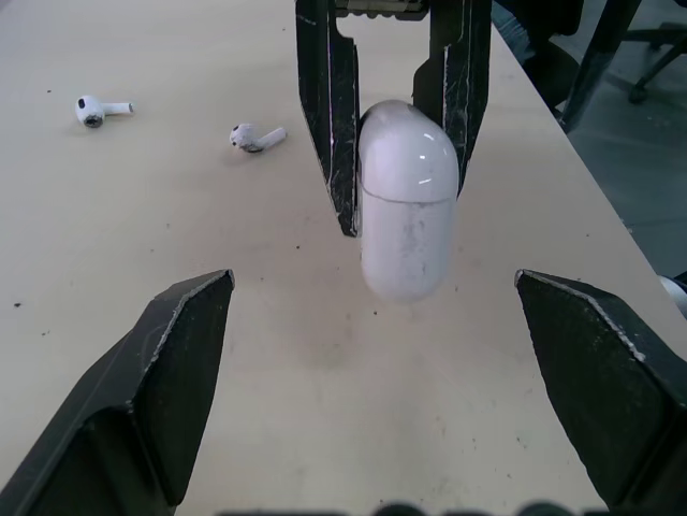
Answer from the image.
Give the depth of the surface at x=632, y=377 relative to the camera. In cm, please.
The depth is 6.5 centimetres.
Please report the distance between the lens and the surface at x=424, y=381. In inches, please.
5.9 inches from the camera.
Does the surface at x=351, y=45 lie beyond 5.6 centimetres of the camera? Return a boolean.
True
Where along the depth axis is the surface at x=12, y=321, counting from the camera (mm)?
Maybe 158 millimetres.
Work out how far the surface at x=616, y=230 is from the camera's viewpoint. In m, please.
Roughly 0.196 metres from the viewpoint.
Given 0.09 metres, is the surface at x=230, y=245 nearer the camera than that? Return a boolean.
False
